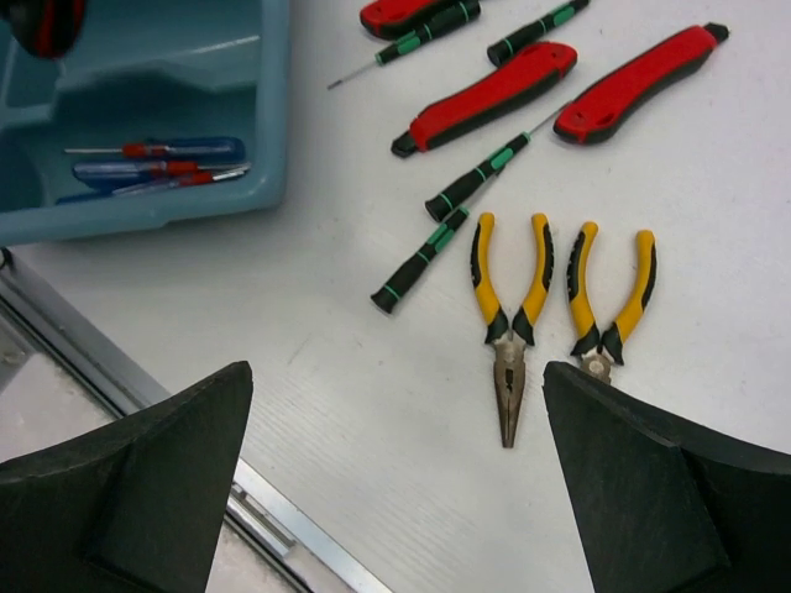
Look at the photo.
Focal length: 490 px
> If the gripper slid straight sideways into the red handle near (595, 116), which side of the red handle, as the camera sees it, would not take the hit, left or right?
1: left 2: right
2: right
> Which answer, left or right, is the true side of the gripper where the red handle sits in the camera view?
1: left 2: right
2: right
